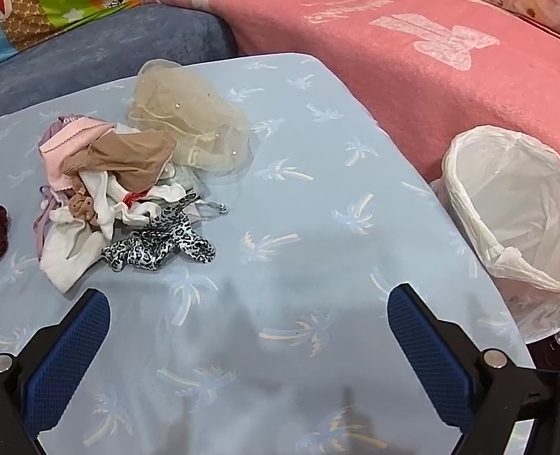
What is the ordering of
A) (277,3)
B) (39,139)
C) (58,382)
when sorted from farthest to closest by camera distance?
(277,3) > (39,139) > (58,382)

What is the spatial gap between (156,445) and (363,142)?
370mm

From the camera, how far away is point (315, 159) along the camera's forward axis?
0.369 meters

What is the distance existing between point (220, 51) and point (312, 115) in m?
0.524

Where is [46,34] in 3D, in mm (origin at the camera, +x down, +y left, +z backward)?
(-558, 687, -715)

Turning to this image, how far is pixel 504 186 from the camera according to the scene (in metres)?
0.433

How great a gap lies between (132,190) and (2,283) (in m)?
0.178

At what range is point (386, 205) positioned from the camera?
327 mm

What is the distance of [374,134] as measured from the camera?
1.311 feet

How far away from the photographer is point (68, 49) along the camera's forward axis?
67.4cm

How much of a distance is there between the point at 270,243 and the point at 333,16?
1.661ft

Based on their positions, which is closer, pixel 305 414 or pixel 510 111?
pixel 305 414

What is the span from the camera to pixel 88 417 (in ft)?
0.640

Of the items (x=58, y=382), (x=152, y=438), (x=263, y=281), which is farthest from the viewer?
(x=263, y=281)

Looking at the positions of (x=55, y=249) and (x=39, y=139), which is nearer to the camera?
(x=55, y=249)

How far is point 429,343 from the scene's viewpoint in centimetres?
8.6

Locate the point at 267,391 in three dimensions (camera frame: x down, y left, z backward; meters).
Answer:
(0.115, 0.006, -0.220)

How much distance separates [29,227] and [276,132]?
1.026 ft

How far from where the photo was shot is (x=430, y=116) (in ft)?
1.595

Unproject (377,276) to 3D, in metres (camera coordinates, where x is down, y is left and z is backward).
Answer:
(0.042, -0.082, -0.278)

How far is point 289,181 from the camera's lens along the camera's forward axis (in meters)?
0.348

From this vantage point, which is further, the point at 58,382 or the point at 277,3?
the point at 277,3

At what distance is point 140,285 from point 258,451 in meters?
0.163
